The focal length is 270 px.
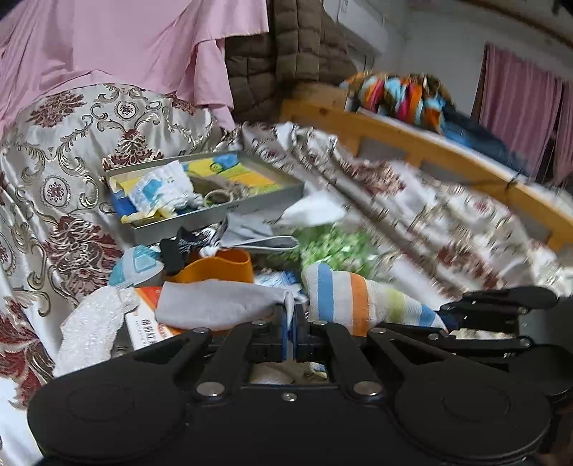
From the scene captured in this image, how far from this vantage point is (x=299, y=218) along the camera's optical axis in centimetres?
32.3

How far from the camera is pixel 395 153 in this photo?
638mm

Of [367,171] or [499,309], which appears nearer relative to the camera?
[499,309]

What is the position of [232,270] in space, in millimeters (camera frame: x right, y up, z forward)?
(-52, -21, 237)

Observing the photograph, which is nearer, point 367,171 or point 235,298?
point 235,298

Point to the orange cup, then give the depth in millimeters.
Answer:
[215, 267], 239 millimeters

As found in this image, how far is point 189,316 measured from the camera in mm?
176

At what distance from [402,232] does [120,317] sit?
1.357 ft

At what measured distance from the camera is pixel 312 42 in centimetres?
65.5

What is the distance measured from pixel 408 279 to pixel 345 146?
495mm

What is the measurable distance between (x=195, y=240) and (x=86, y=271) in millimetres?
144

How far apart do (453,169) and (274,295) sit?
599mm

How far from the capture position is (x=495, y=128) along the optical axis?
73.65 inches

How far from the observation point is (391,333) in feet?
0.30

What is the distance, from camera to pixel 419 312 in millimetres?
170

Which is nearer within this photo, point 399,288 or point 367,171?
point 399,288

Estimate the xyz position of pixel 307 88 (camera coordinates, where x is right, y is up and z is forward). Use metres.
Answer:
(0.058, 0.514, 0.760)

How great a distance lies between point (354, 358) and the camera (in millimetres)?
75
